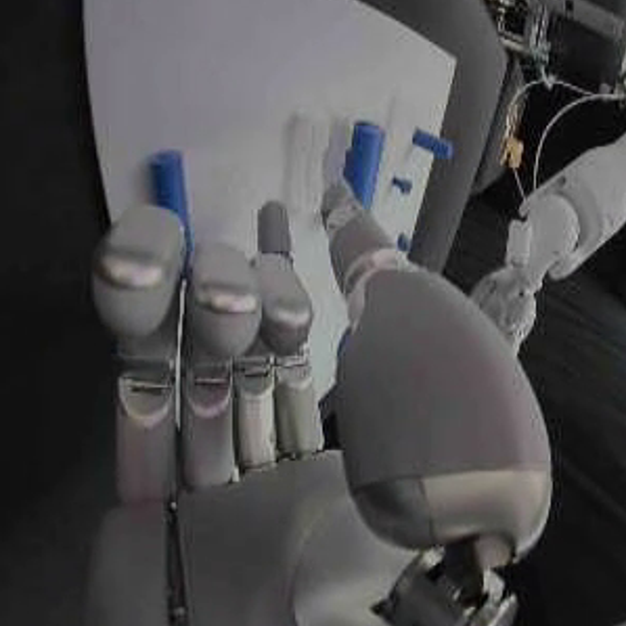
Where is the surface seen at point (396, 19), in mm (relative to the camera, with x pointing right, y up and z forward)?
(68, 191, 174)

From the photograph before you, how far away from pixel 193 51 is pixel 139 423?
0.400 feet

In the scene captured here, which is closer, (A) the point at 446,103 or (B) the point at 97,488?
(B) the point at 97,488

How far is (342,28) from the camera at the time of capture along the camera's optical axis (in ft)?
0.47

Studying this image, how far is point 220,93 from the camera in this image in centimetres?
11.7

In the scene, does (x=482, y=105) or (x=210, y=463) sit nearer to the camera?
(x=210, y=463)

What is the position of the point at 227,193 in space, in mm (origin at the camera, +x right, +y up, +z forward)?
(-49, 53, 149)

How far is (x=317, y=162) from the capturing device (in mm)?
187

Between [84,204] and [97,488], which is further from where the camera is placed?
[97,488]

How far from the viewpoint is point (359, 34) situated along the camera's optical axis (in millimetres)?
156

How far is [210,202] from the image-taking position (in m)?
0.14

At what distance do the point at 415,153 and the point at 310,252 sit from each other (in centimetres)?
17.6

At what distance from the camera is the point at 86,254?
0.11 metres

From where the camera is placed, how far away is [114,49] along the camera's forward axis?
74mm

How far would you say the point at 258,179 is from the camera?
16.0 cm

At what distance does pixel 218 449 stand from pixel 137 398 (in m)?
0.03

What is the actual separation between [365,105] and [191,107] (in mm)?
140

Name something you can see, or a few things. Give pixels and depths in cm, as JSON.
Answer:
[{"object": "peg", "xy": [166, 179], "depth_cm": 10.8}, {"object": "cylinder", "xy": [365, 162], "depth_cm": 18.3}]
